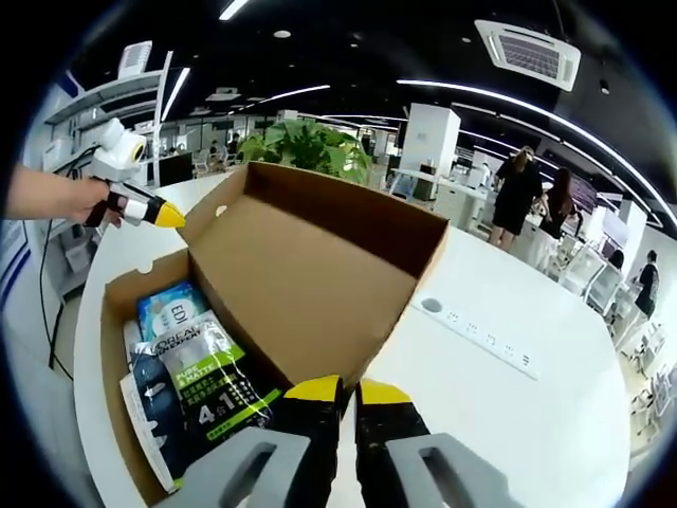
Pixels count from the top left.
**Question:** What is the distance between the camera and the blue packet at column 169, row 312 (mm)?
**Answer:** 233 millimeters

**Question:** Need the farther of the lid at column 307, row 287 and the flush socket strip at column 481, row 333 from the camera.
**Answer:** The flush socket strip

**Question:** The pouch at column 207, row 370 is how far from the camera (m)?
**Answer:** 0.153 meters

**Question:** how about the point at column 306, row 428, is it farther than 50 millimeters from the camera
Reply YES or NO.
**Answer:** YES

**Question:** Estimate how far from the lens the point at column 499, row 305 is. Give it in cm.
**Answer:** 41.6 centimeters

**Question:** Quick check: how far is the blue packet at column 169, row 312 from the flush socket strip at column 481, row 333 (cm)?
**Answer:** 49.6 centimeters

